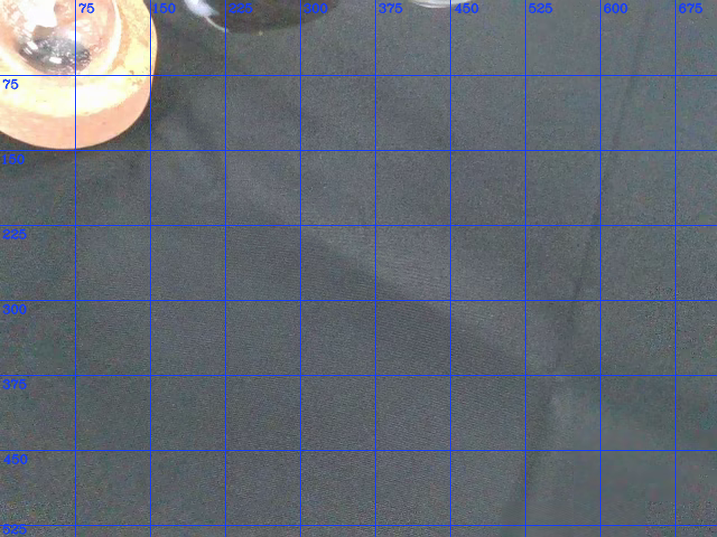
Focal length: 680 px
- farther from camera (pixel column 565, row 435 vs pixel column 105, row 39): pixel column 565, row 435
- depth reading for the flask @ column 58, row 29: 11 in
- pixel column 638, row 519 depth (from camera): 13 in
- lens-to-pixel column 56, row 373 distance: 10 in
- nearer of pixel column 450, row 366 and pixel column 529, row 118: pixel column 450, row 366
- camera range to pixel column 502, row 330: 14 in
